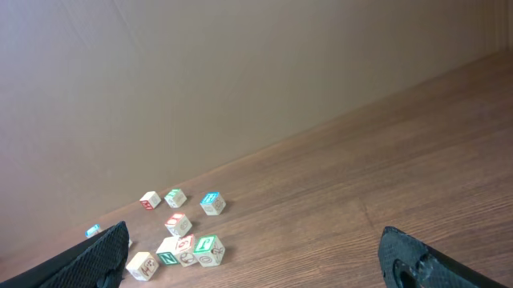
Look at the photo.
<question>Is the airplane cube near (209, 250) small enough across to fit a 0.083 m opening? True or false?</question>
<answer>true</answer>
